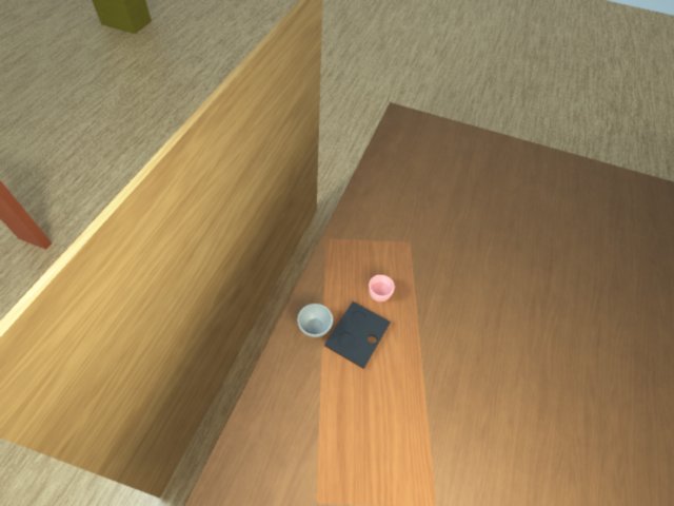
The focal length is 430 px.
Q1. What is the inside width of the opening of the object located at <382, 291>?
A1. about 2.5 inches

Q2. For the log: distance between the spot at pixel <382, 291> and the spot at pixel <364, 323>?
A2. about 4.5 inches

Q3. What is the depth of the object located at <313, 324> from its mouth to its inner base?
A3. about 1.5 inches

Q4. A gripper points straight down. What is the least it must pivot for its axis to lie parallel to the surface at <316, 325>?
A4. about 88 degrees

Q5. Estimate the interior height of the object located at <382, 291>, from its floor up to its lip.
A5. about 1.1 inches

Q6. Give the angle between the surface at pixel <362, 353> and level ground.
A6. about 1 degree

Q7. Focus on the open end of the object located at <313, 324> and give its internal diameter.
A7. about 3.3 inches

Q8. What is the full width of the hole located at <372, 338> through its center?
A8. about 0.9 inches

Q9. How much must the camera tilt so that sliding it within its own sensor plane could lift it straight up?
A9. about 55 degrees

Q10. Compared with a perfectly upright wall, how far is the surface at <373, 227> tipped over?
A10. about 90 degrees

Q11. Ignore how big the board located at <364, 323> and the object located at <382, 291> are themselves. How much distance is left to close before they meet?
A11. about 1.5 inches

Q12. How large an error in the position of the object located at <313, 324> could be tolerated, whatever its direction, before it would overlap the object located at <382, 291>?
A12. about 5.1 inches

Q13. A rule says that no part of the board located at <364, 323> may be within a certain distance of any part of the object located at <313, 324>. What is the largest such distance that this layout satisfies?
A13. about 0.5 inches

